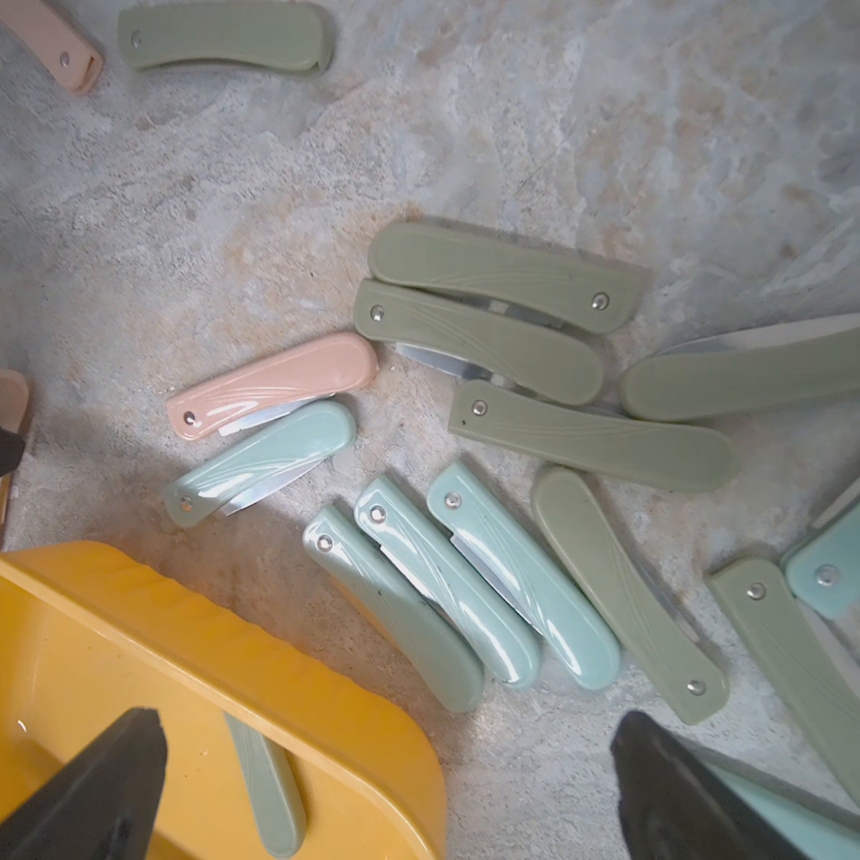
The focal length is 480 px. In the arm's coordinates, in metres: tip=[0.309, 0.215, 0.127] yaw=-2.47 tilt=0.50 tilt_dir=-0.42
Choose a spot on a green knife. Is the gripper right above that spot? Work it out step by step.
Green knife: at (682, 458)
Spot straight below the gripper: (448, 581)
Error right in the picture ≈ 0.084 m
Error up in the picture ≈ 0.047 m
Picture right, in the arm's axes = (cos(yaw), sin(yaw)) = (cos(-2.47), sin(-2.47)) = (-0.783, -0.622)
Picture up, in the arm's axes = (-sin(yaw), cos(yaw)) = (0.622, -0.783)
Move = error right · picture right + error up · picture up = 0.084 · (-0.783, -0.622) + 0.047 · (0.622, -0.783) = (-0.037, -0.089) m
Goal = tip + move = (0.309, 0.215) + (-0.037, -0.089) = (0.272, 0.126) m
Distance to move = √((-0.037)² + (-0.089)²) = 0.096 m
Lined up (within 0.02 m)? 0.096 ≥ 0.02, so no
